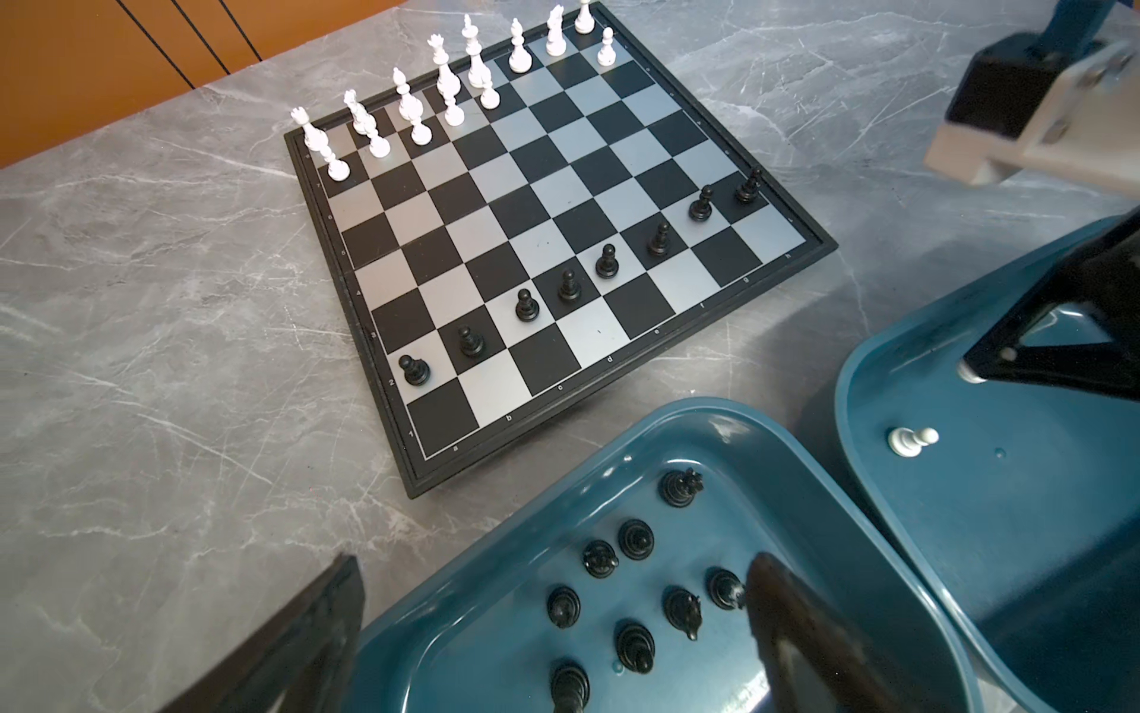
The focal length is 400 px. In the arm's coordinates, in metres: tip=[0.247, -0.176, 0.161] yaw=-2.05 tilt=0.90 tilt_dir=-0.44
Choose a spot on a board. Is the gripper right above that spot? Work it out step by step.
Board: at (530, 185)
Spot straight below the gripper: (564, 563)
Error right in the picture ≈ -0.022 m
Error up in the picture ≈ 0.244 m
Picture right, in the arm's axes = (cos(yaw), sin(yaw)) = (cos(-2.05), sin(-2.05)) = (-0.461, -0.887)
Picture up, in the arm's axes = (-sin(yaw), cos(yaw)) = (0.887, -0.461)
Move = error right × picture right + error up × picture up = -0.022 × (-0.461, -0.887) + 0.244 × (0.887, -0.461) = (0.227, -0.093) m
Goal = tip + move = (0.247, -0.176) + (0.227, -0.093) = (0.474, -0.269) m
Length of the move = √(0.227² + (-0.093)²) = 0.245 m
Lined up (within 0.02 m)? 0.245 ≥ 0.02, so no
